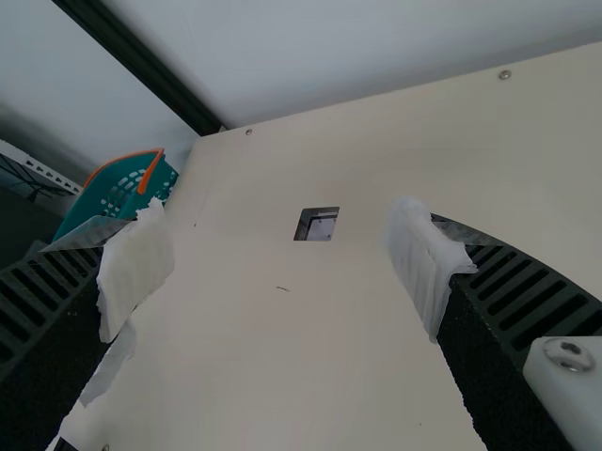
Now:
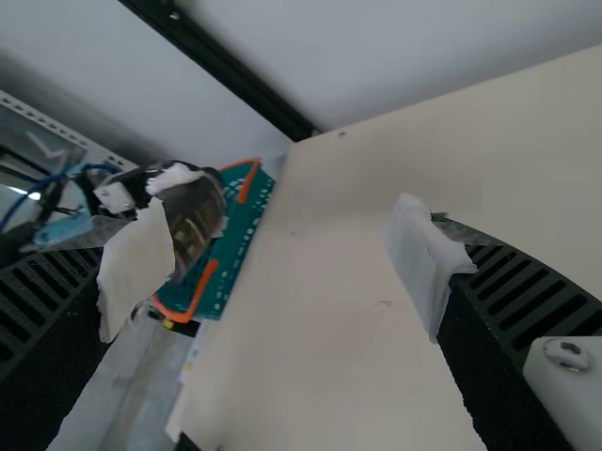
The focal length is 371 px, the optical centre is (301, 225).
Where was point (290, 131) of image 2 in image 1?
[197, 124]
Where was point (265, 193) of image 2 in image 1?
[167, 186]
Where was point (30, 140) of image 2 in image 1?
out of view
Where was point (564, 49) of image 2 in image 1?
[438, 76]
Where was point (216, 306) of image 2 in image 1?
hidden
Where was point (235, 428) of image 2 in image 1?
[125, 426]
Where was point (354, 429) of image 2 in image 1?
[249, 410]
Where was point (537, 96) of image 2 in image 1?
[416, 111]
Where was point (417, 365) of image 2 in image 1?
[309, 343]
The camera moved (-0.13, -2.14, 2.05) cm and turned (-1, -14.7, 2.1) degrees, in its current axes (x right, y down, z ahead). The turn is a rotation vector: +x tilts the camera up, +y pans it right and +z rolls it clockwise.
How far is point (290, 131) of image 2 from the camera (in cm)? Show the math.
Match in image 1: (197, 124)
Lens distortion: small
Without the rotation = (197, 124) rotated by (1, 14.7, -2.1) degrees = (291, 123)
Disparity in y = 123 - 131 = -8 px, too small to triangulate
Depth by eye ≈ 80.7 cm
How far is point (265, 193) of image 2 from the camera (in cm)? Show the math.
Match in image 1: (167, 186)
Lens distortion: small
Without the rotation = (167, 186) rotated by (1, 14.7, -2.1) degrees = (266, 185)
Disparity in y = 185 - 193 = -8 px, too small to triangulate
Depth by eye ≈ 81.0 cm
